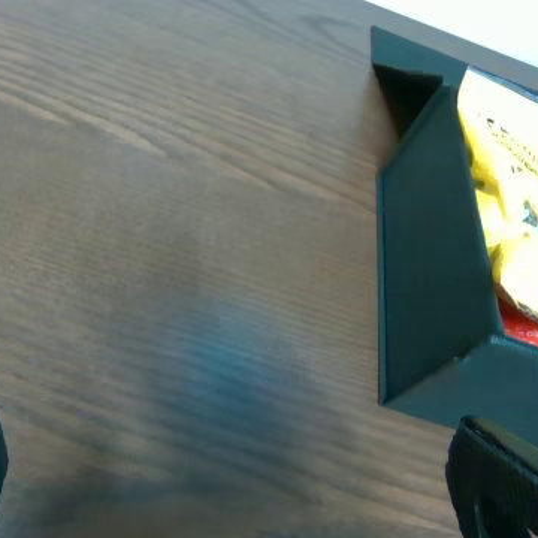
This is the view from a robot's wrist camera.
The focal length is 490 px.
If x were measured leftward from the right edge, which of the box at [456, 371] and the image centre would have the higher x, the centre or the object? the centre
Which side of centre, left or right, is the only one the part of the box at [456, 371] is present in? right
